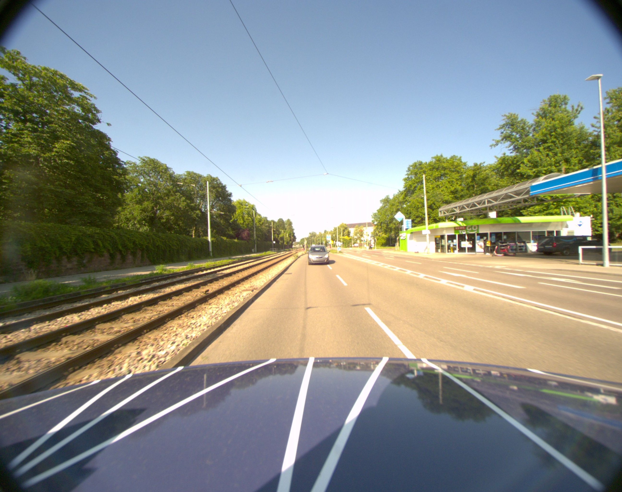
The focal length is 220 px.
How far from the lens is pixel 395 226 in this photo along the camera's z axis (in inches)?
2991

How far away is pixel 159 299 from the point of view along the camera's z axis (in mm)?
7809

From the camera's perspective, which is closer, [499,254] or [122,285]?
[122,285]

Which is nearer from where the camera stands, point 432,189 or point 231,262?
point 231,262

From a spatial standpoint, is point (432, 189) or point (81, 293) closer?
point (81, 293)

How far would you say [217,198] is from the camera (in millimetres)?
44233

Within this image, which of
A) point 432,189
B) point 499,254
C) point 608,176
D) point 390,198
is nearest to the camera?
point 608,176

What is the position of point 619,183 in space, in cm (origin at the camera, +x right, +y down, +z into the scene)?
(1806, -382, 1282)

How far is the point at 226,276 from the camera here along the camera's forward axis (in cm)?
1229

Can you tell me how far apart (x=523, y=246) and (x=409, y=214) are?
25425mm

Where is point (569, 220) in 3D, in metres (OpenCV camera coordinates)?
(28.25, -3.03, 24.00)

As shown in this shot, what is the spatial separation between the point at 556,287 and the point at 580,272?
5.82 metres

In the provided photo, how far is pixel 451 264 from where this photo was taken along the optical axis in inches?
647

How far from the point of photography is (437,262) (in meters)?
18.0

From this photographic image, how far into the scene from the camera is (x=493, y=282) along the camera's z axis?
8.82 meters

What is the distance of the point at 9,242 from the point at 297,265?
15.4 meters

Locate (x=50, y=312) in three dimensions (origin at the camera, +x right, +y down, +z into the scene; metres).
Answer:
(-7.78, 1.91, 6.51)

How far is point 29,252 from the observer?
10695mm

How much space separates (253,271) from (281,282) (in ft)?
19.1

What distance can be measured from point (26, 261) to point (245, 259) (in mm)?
18594

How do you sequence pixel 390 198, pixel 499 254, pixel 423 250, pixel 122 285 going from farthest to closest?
pixel 390 198, pixel 423 250, pixel 499 254, pixel 122 285

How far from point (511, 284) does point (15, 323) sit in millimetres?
15376

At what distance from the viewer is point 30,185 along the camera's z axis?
12.4 m
